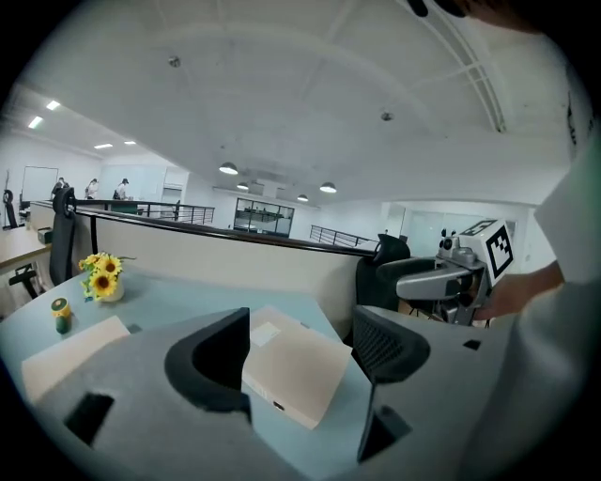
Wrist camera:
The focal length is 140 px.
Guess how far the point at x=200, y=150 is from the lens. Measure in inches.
141.5 in
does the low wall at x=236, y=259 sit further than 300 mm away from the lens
yes
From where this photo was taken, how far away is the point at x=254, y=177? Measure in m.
6.331 m
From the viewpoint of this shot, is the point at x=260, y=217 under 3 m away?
no
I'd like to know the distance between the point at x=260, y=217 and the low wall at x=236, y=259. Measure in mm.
7666 mm
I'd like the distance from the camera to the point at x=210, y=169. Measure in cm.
499.1 cm
